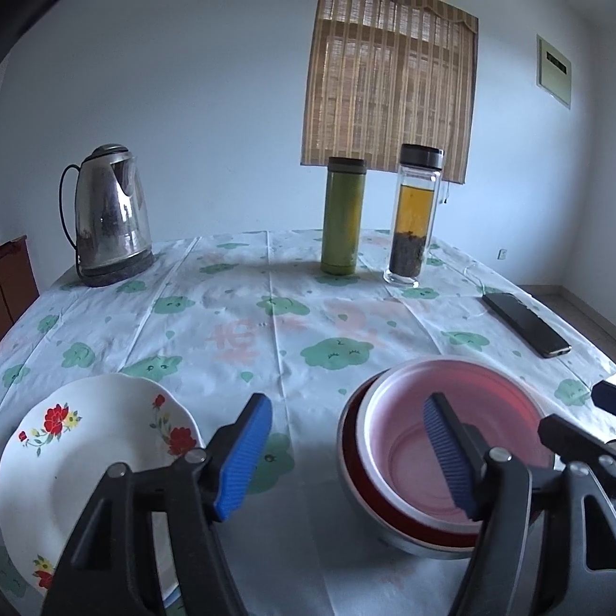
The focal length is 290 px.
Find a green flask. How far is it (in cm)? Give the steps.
Location: (343, 216)
Opposite edges: (323, 214), (361, 218)
Span in pixels = √((361 - 323)² + (218 - 214)²) = 38 px
True span ≈ 5.7 cm
Depth = focal length · true span / span in pixels = 290 · 5.7 / 38 = 43.5 cm
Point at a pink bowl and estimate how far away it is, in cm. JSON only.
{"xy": [406, 450], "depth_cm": 17.6}
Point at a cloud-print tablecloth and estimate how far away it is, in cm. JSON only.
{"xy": [279, 322], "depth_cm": 32.1}
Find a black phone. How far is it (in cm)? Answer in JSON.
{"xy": [526, 325], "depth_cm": 36.4}
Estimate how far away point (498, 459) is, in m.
0.07
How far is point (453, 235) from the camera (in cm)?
203.5
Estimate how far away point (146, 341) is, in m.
0.27
